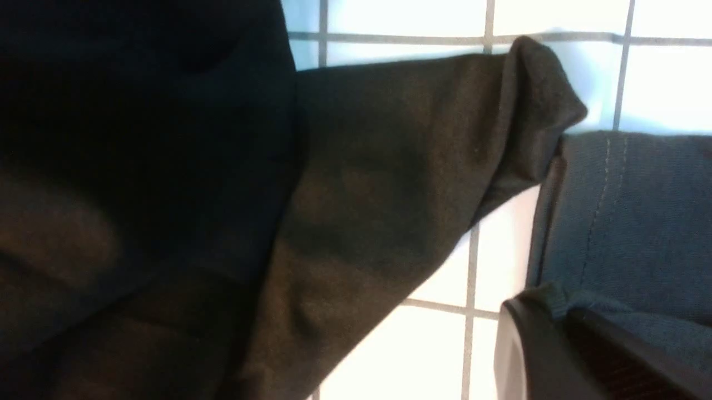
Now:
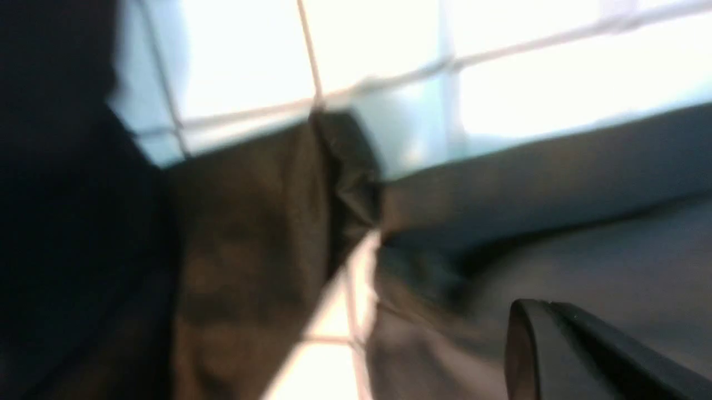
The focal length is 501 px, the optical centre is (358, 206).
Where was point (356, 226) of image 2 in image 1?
[514, 179]
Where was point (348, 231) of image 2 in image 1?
[503, 182]
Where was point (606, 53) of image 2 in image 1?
out of view
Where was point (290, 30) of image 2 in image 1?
out of view
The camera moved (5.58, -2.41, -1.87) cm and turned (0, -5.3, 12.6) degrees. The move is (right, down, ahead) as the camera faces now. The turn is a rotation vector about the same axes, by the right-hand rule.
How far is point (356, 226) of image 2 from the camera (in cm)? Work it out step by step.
In image 1: (514, 179)
Lens distortion: small
Without the rotation = (514, 179) rotated by (0, 5.3, -12.6) degrees = (556, 138)
Shift in x = 556 - 356 = 200 px
Pixels from centre = 556 - 358 = 198 px
Depth = (focal length * move right - pixels from centre * move ahead) / shift = (501 * 5.58 - 198 * (-1.87)) / 200 = (2795.58 - (-370.26)) / 200 = 3165.84 / 200 = 15.8 cm
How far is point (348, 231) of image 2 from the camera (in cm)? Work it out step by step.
In image 1: (503, 182)
Lens distortion: small
Without the rotation = (503, 182) rotated by (0, 5.3, -12.6) degrees = (545, 144)
Shift in x = 545 - 348 = 197 px
Pixels from centre = 545 - 358 = 187 px
Depth = (focal length * move right - pixels from centre * move ahead) / shift = (501 * 5.58 - 187 * (-1.87)) / 197 = (2795.58 - (-349.69)) / 197 = 3145.27 / 197 = 16.0 cm
